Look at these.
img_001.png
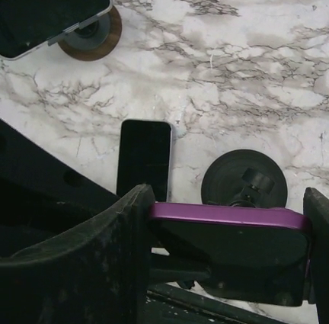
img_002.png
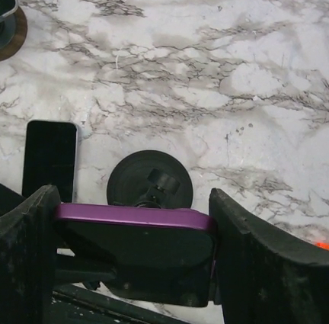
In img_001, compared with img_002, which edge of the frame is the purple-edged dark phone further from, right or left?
left

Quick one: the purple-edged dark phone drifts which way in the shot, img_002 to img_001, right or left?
right

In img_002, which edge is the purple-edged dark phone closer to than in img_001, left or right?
left

